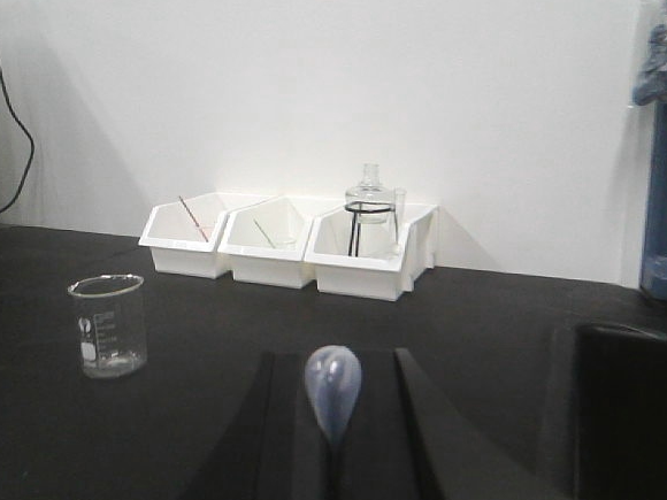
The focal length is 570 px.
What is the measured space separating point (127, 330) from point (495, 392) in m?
0.397

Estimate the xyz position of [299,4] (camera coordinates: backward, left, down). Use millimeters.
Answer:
(-1017, 61, -441)

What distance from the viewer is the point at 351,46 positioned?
39.36 inches

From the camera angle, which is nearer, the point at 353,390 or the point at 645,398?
the point at 353,390

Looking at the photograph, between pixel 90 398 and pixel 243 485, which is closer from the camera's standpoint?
pixel 243 485

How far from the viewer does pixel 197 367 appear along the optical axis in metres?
0.661

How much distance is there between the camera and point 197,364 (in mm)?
667

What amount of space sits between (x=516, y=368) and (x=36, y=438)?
493mm

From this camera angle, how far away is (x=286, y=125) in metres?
1.085

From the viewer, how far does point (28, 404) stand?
1.925 ft

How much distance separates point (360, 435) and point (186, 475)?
41.6 centimetres

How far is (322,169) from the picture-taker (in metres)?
1.077

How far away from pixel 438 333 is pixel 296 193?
0.482 meters

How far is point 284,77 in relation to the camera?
3.488 feet

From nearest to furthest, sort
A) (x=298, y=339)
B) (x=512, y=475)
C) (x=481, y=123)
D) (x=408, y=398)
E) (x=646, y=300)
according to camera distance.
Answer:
(x=512, y=475) < (x=408, y=398) < (x=298, y=339) < (x=646, y=300) < (x=481, y=123)

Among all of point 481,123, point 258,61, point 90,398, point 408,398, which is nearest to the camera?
point 408,398

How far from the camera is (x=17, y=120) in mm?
1348

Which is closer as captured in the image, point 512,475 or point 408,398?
point 512,475

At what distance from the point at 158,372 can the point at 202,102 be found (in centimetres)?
66.2

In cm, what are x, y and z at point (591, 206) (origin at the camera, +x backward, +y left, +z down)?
(-90.9, -41.0, -7.0)

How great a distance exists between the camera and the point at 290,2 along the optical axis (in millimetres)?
1024

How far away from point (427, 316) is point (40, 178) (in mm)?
1035

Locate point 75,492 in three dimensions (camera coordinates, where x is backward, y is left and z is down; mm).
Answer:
(-455, 204, 192)
